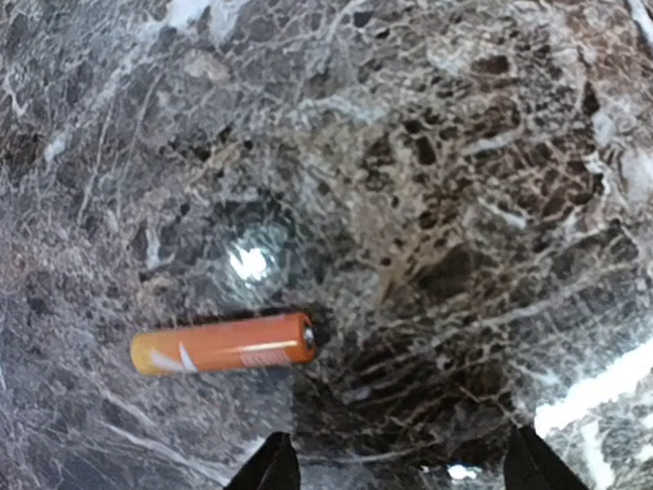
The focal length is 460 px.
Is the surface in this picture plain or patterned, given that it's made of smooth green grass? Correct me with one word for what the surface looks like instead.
Marble
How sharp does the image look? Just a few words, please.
Slightly soft and grainy
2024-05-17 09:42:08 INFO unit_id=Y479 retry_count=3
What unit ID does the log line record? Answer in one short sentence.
The log line records the unit ID Y479.
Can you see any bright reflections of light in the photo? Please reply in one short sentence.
Yes, there are bright reflections of light in the photo.
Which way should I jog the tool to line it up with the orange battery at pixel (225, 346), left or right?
Going by the photo, left.
